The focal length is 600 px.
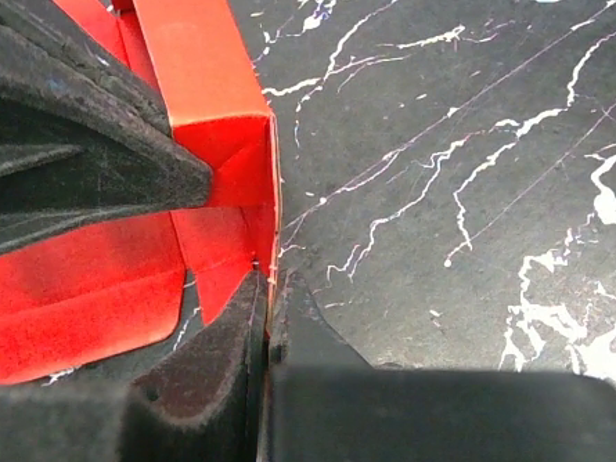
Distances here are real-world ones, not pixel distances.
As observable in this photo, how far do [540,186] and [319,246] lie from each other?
79 mm

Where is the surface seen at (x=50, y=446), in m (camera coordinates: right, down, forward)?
(-0.013, 0.011, 0.031)

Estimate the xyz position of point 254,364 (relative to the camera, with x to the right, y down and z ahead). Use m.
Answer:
(-0.008, 0.020, 0.091)

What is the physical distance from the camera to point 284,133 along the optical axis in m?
0.224

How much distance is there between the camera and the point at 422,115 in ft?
0.726

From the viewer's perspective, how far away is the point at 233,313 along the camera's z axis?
11.2 centimetres

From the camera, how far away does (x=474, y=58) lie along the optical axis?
0.229 meters

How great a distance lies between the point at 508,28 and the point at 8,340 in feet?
0.706

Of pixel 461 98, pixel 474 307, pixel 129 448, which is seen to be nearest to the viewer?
pixel 129 448

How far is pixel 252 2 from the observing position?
0.249m

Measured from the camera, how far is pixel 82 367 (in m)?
0.198

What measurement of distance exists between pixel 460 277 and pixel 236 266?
2.92 inches

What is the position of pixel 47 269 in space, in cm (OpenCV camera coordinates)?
(-9.1, 1.3, 20.9)

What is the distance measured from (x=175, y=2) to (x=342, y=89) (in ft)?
0.309

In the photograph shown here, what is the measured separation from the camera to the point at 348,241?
206 mm

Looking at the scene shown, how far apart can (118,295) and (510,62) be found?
16.7 cm

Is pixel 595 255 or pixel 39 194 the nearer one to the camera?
pixel 39 194

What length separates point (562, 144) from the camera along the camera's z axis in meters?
0.212

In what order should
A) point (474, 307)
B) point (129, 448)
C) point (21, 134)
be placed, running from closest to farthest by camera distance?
point (129, 448), point (21, 134), point (474, 307)

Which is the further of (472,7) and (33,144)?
(472,7)

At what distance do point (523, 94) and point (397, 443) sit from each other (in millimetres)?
213

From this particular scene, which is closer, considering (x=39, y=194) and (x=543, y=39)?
(x=39, y=194)

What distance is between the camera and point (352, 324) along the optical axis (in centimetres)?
19.5
